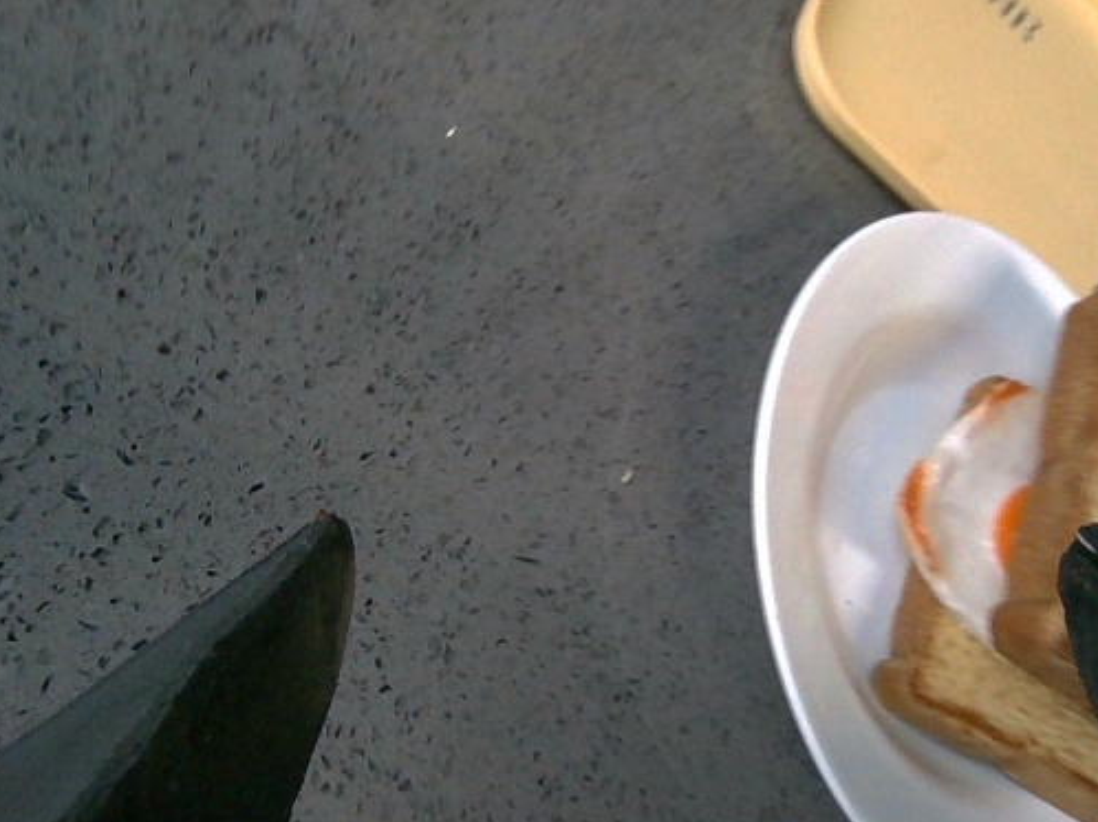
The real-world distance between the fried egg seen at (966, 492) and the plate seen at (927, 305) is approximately 5.8 centimetres.
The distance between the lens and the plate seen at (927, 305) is 27.0 centimetres.
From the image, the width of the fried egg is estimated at 3.2 centimetres.
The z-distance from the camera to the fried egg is 25.0 centimetres.
